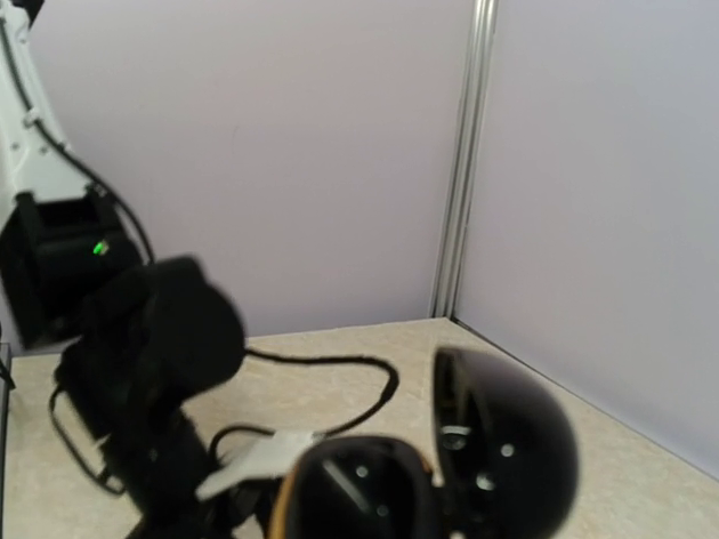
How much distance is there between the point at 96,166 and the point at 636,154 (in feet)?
2.346

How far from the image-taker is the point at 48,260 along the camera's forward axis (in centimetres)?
29.5

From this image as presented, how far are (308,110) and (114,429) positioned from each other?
0.644 m

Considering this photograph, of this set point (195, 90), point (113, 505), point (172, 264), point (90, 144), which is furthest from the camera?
point (195, 90)

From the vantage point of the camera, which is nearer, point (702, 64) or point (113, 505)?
point (113, 505)

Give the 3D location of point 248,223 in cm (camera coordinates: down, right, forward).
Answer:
(-6.9, -16.6, 86.1)

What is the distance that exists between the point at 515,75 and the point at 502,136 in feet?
0.333

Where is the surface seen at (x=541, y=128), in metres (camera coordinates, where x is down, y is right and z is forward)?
(-0.217, 0.281, 0.865)

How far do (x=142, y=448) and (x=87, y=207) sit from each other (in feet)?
0.487

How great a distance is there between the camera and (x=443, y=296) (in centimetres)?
107.2

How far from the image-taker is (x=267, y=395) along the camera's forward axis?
0.698 meters

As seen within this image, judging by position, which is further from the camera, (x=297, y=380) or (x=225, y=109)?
(x=225, y=109)

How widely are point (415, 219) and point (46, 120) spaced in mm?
736

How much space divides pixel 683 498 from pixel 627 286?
29.2cm

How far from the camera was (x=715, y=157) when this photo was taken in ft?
2.039

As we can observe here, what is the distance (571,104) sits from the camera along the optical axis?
80.9 centimetres

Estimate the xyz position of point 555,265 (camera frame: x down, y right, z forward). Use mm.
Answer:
(-6, 295, 855)

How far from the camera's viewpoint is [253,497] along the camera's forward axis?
336 millimetres

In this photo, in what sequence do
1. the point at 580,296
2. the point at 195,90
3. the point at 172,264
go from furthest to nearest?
the point at 580,296
the point at 195,90
the point at 172,264

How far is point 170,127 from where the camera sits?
76.1 centimetres

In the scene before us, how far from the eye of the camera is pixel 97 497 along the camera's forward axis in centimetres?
47.4

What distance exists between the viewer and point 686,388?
665 millimetres

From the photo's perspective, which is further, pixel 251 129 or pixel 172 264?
pixel 251 129
